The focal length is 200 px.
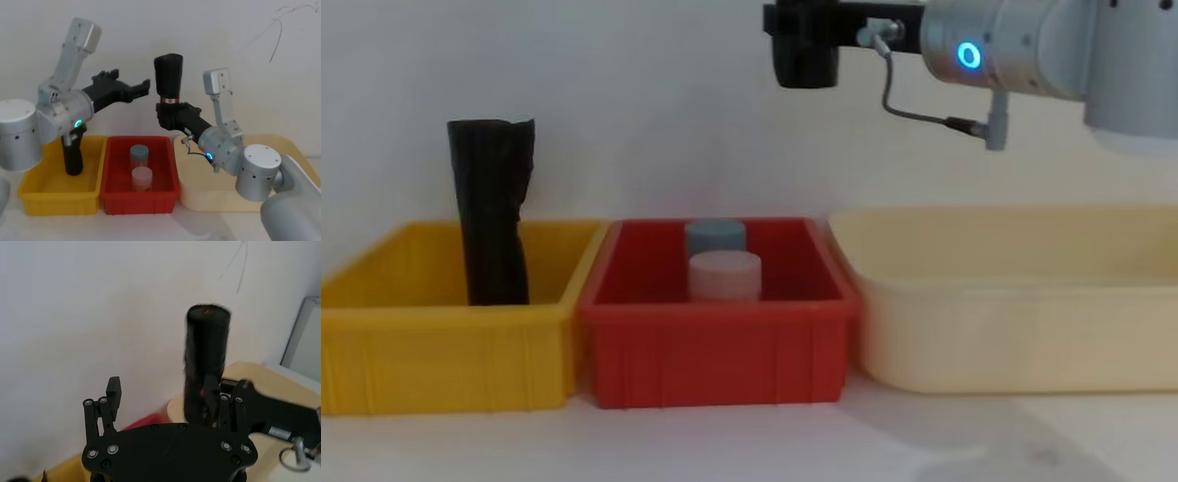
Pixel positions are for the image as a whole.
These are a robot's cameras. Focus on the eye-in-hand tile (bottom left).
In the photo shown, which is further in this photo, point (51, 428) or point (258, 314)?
point (258, 314)

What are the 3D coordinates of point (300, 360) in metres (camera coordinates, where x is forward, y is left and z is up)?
(0.854, -0.615, 0.009)

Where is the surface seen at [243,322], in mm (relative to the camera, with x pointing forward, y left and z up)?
(587, -248, 119)

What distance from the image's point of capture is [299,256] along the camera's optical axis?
0.61 meters

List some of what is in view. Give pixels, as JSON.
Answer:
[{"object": "roll", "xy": [206, 352]}]

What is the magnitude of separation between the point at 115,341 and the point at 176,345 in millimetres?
159

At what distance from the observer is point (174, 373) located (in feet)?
1.68

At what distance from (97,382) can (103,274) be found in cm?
19.8

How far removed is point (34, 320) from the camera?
10.77 inches

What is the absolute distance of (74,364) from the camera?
1.118ft

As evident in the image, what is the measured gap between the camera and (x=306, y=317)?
31.29 inches

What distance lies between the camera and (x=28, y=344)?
0.28m

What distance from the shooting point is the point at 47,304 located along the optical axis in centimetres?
27.4

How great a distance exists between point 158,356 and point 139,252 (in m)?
0.21

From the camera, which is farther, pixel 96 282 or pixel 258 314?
pixel 258 314

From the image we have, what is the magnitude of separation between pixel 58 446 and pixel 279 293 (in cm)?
76.8

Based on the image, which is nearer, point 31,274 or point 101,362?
point 31,274

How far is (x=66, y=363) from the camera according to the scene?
1.085 ft
